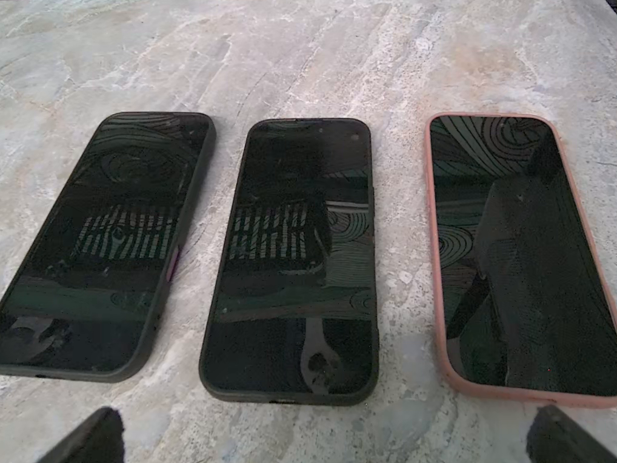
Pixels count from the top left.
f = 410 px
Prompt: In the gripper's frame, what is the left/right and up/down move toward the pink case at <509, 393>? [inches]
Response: Right by 2.9 inches; down by 1.9 inches

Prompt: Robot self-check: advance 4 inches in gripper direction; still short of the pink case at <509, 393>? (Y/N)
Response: N

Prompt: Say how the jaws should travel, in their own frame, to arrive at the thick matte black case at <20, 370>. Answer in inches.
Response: Left by 4.9 inches; down by 2.0 inches; forward by 2.5 inches

